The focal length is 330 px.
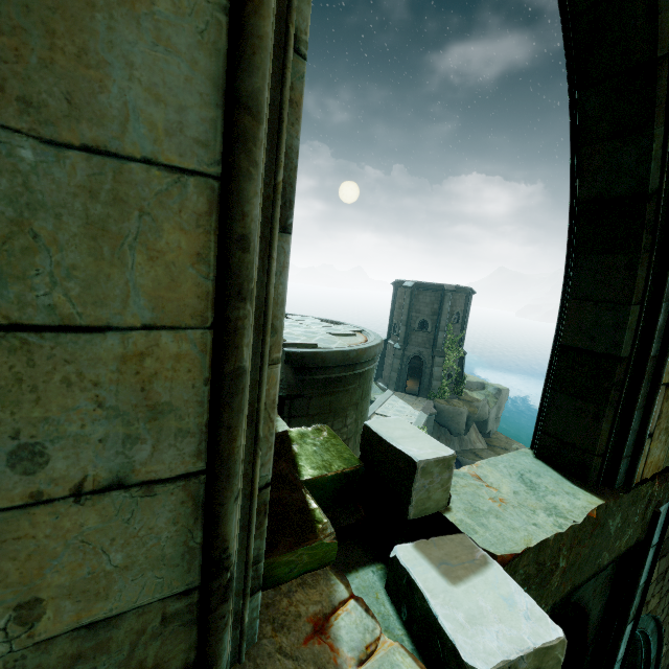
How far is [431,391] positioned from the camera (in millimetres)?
28219

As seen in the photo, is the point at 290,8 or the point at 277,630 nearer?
the point at 290,8

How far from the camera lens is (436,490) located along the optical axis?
7.16 ft

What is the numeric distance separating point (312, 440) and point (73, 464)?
2059mm

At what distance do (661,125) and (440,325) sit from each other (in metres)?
26.8

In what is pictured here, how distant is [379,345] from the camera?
7.67 metres

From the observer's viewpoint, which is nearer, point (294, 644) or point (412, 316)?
point (294, 644)

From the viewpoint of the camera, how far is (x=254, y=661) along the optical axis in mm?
1288

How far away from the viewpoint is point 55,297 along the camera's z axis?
2.22ft

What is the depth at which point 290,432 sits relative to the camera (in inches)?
108

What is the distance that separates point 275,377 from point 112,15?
3.11 feet

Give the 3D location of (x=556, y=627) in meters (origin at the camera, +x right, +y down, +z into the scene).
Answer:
(1.00, 1.32, 1.50)

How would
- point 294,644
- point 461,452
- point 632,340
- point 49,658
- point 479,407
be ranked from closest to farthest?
point 49,658, point 294,644, point 632,340, point 461,452, point 479,407

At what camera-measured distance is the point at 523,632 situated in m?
1.46

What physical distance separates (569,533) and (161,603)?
2.71 meters

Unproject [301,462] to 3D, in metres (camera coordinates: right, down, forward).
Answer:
(-0.24, 0.92, 2.40)

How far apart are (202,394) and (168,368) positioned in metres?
0.11

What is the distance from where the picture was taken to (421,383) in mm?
29312

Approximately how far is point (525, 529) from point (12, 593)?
8.71ft

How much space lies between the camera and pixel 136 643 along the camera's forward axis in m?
0.90

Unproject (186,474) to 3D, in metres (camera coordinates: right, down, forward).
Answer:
(-0.39, 0.37, 0.88)

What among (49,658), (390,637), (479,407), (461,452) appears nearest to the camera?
(49,658)
